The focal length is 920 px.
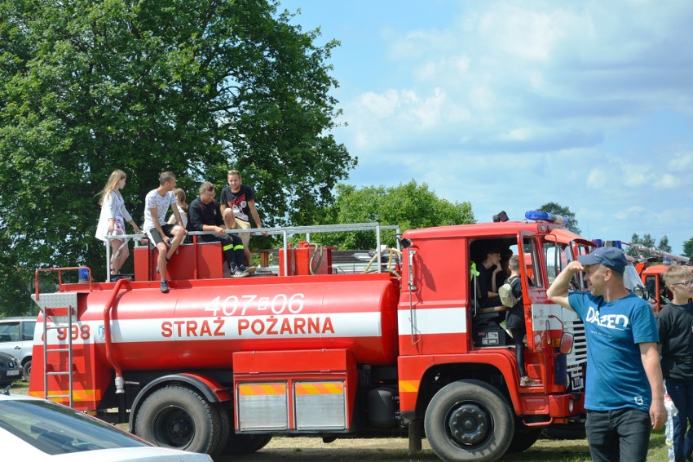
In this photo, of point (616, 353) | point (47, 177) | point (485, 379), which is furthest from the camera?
point (47, 177)

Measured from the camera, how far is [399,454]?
1262cm

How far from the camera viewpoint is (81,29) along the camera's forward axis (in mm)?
27143

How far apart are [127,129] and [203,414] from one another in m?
15.7

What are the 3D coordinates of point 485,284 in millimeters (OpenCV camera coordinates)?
(1704, 654, 11258)

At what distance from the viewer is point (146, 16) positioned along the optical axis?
27.7 metres

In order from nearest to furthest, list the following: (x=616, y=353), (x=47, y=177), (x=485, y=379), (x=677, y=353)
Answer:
(x=616, y=353), (x=677, y=353), (x=485, y=379), (x=47, y=177)

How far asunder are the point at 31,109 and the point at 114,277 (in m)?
15.8

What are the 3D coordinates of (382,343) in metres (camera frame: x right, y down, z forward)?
(0.44, 1.36, 11.15)

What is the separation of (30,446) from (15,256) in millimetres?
23322

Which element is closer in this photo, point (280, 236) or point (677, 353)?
point (677, 353)

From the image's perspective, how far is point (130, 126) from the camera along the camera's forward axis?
25.8m

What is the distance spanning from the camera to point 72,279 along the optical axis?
28.9m

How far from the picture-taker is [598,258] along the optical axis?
6.12 metres

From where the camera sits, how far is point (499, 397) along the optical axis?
10687 mm

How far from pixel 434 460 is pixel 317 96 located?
20.9 meters

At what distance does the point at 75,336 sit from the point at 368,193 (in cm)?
6401

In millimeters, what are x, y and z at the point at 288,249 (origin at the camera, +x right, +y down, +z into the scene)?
(-767, 242, 12094)

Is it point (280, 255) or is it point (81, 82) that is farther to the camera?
point (81, 82)

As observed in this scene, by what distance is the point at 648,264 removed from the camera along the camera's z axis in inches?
994

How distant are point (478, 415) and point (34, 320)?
1884 centimetres

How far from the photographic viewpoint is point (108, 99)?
87.9 ft

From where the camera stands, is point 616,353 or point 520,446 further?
point 520,446
